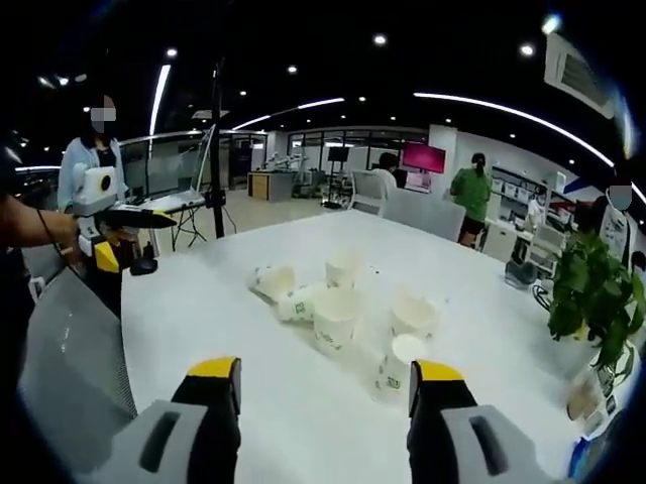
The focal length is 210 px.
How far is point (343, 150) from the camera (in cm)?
420.8
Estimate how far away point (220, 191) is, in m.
0.737
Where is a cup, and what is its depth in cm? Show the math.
Location: (337, 303)
Edge pixels: (336, 287), (336, 354)
Size in the image = 354 - 287 = 67 px
Actual size: about 10.2 cm
Distance = focal length * actual size / size in the image = 210 * 10.2 / 67 = 32.0 cm
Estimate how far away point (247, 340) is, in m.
0.314
